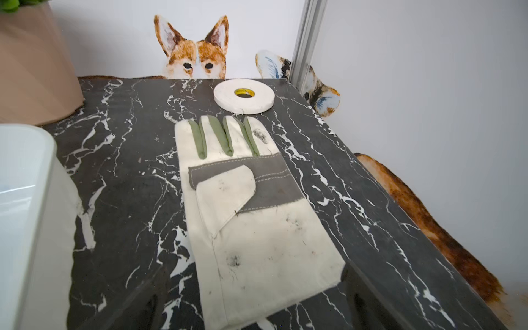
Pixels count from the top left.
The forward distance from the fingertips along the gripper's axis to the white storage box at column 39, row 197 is 34 mm.
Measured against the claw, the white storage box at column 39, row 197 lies left.
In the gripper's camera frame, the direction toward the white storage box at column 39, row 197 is up.
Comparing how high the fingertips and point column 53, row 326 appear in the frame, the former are higher.
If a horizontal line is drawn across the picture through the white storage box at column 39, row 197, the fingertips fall below it.
